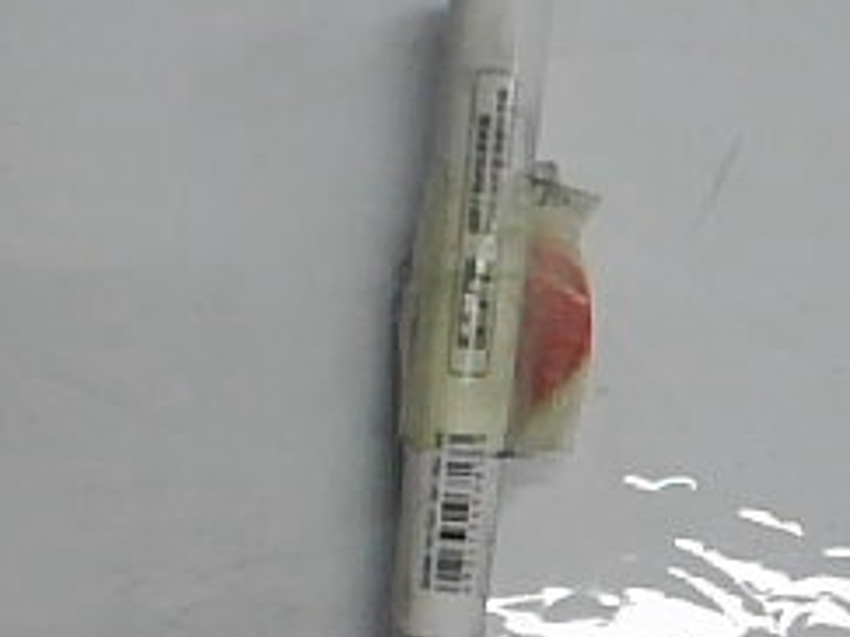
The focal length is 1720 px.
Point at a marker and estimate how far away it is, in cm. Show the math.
Location: (463, 285)
Endpoints: (405, 330), (516, 341)
Size in the image = sqrt((516 - 405)**2 + (341 - 330)**2) = 112 px
Actual size ~ 1.7 cm
Distance = focal length * actual size / size in the image = 1720 * 1.7 / 112 = 26.1 cm
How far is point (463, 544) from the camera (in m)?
0.255
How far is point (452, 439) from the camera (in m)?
0.253
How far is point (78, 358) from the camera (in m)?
0.271
